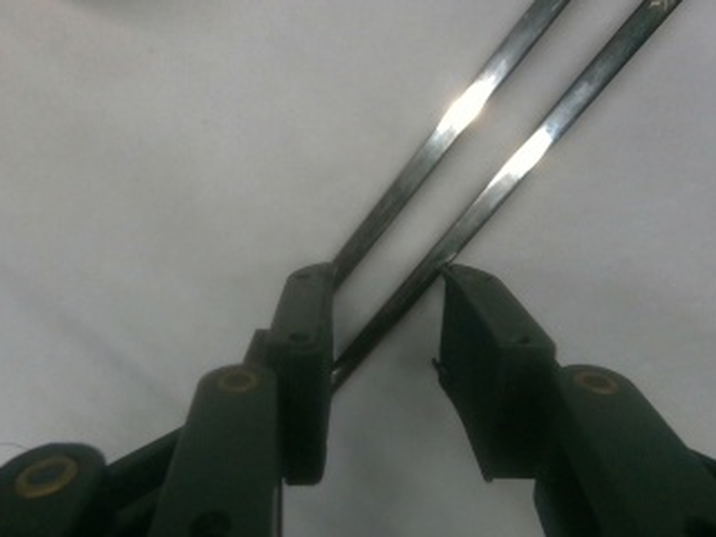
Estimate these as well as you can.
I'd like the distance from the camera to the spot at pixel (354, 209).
roughly 4.4 inches

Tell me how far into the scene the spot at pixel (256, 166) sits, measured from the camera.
roughly 4.4 inches

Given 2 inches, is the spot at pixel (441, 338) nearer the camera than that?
no

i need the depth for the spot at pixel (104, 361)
roughly 4.6 inches

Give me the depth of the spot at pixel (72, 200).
roughly 4.5 inches

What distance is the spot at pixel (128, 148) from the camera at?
roughly 4.4 inches

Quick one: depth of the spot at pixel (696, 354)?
roughly 4.4 inches

